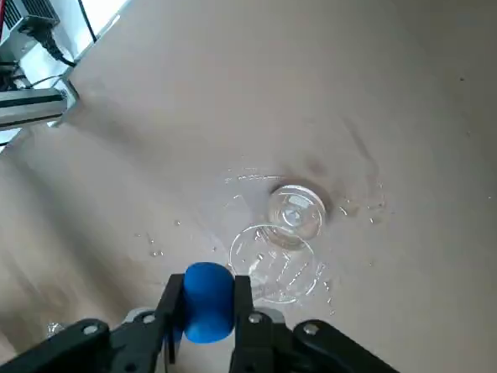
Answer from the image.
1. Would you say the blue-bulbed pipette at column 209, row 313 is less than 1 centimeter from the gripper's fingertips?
No
